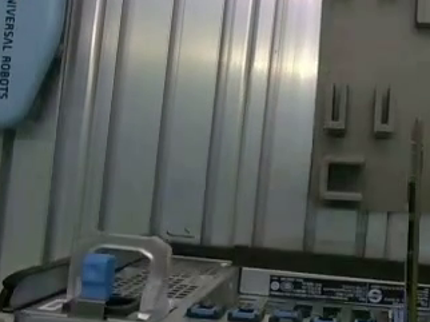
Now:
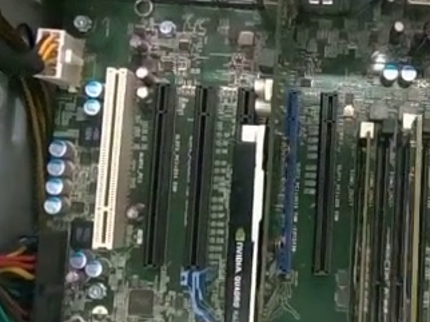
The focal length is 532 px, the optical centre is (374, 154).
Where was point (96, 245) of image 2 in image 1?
out of view
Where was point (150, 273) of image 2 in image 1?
out of view
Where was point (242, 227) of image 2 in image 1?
out of view
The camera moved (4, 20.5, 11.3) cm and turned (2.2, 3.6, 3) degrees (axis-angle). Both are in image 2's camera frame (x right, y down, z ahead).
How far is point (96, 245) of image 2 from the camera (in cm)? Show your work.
Match in image 1: out of view, so can't triangulate
Estimated depth ≈ 24.3 cm
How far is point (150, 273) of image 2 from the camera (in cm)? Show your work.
Match in image 1: out of view, so can't triangulate
Estimated depth ≈ 25.9 cm
